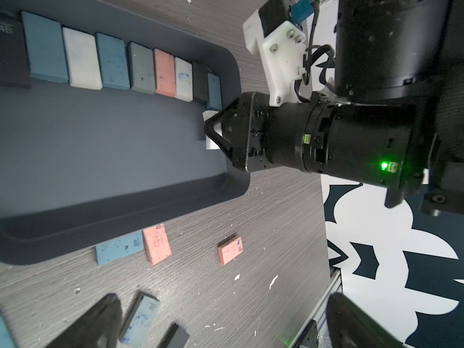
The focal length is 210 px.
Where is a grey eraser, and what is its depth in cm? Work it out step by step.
Position in the image: (140, 54)
Edges: (129, 68), (153, 67)
Span in the image = √((153 - 129)² + (68 - 67)²) = 24 px
Physical span ≈ 2.6 cm
Depth = focal length × physical span / span in the image = 210 × 2.6 / 24 = 22.8 cm
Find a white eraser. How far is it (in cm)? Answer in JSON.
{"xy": [80, 44], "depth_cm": 19.1}
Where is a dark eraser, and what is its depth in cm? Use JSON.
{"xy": [200, 71], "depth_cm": 28.7}
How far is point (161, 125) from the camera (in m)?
0.258
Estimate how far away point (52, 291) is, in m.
0.185
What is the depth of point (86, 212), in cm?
20.2
